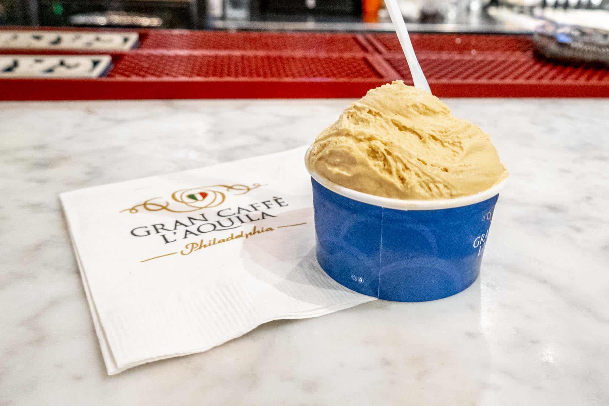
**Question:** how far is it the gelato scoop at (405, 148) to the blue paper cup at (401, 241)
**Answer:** 1.7 inches.

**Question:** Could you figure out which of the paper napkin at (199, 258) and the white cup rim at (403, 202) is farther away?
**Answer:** The paper napkin.

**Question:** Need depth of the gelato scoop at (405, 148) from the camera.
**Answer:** 13.7 inches.

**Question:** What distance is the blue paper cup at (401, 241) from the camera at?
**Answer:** 13.5 inches.

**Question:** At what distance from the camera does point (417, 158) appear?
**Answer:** 13.6 inches.

